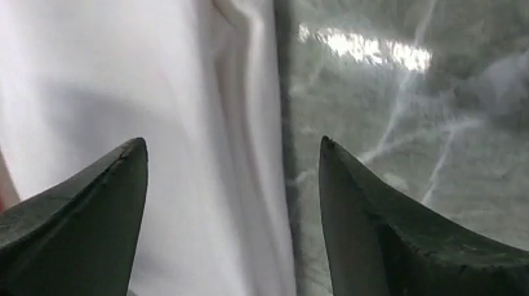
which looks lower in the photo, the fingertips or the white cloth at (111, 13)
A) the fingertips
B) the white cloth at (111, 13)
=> A
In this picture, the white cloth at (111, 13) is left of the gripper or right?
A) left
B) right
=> A
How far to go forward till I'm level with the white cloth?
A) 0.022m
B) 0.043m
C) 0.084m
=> C
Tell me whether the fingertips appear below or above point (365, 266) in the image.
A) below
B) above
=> B
